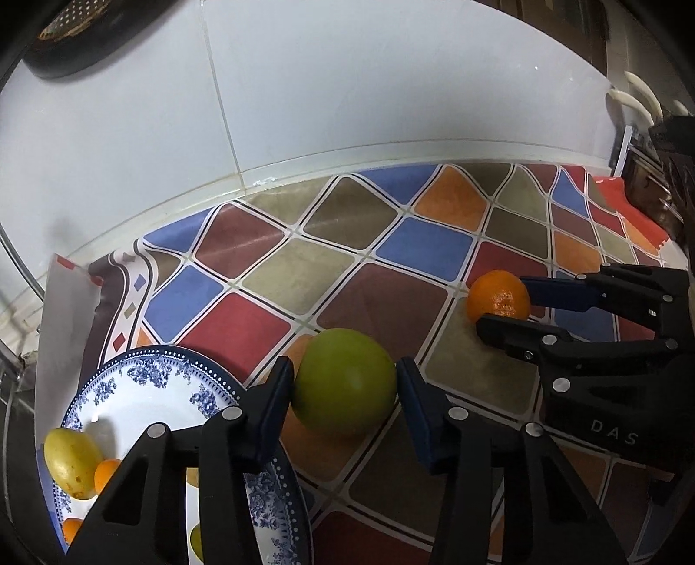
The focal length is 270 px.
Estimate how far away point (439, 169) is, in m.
0.23
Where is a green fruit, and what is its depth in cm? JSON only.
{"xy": [343, 393], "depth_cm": 9.6}
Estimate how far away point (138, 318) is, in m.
0.19
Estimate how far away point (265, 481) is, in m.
0.10
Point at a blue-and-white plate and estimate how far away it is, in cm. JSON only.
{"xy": [172, 385], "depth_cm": 13.5}
